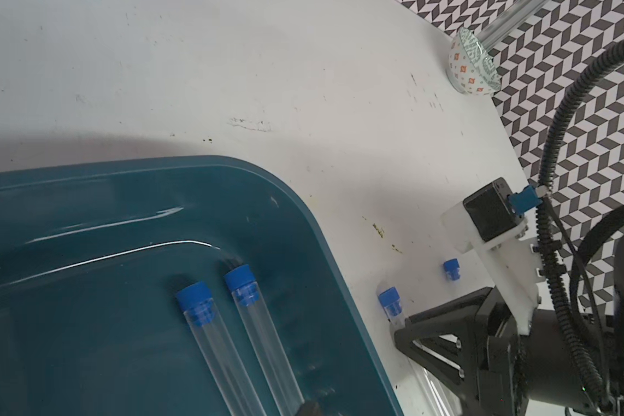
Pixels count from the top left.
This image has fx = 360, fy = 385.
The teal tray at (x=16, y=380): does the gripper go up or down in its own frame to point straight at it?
Down
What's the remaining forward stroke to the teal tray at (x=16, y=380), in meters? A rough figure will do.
0.04 meters
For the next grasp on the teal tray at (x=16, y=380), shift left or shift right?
Left
